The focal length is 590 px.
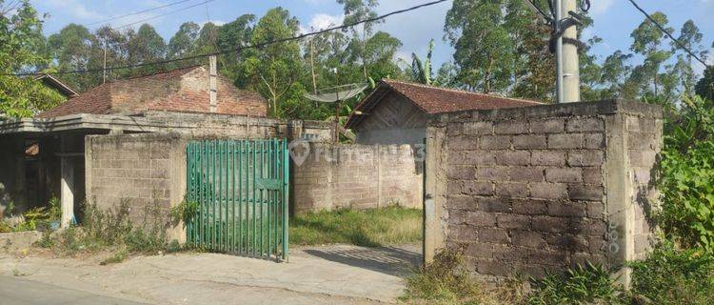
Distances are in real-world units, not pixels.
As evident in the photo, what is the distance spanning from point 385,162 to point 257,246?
26.3 ft

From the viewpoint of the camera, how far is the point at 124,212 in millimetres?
10586

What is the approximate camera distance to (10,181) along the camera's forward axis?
14648 mm

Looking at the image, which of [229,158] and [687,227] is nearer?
[687,227]

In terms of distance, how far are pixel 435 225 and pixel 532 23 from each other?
2357 cm

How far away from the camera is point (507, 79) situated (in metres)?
29.1

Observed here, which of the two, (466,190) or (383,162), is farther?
(383,162)

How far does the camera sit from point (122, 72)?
152 ft

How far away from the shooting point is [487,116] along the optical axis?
6.52m

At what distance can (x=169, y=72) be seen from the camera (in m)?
22.8

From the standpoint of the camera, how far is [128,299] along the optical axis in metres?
6.96

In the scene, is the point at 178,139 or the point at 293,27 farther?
the point at 293,27

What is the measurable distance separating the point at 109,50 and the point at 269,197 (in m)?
42.1

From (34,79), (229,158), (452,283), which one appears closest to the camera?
(452,283)

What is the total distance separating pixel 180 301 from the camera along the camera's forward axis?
6793 mm

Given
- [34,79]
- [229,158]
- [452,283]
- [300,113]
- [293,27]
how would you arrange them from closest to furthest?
[452,283] → [229,158] → [34,79] → [300,113] → [293,27]

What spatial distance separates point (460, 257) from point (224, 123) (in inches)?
397

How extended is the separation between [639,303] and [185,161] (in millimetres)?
7013

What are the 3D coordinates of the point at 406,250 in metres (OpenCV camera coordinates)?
(0.87, 1.71, 10.34)

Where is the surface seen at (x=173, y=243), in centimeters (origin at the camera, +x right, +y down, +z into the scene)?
(-297, 147, 960)

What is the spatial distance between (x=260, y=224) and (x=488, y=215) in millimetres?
3709

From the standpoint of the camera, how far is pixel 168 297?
6992 millimetres

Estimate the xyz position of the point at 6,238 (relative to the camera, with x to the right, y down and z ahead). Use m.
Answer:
(-6.39, 1.57, 10.78)
